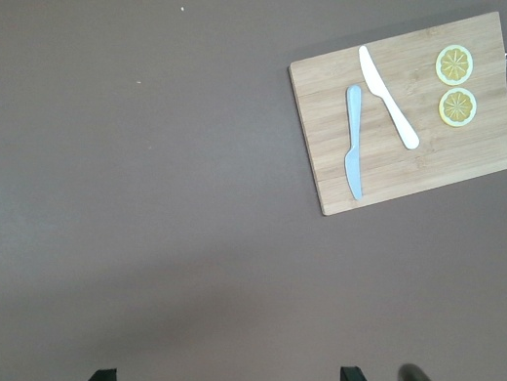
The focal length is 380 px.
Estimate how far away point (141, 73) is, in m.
0.574
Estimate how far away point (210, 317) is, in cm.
62.3
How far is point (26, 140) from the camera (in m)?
0.578
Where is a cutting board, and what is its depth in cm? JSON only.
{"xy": [451, 155], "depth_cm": 59.7}
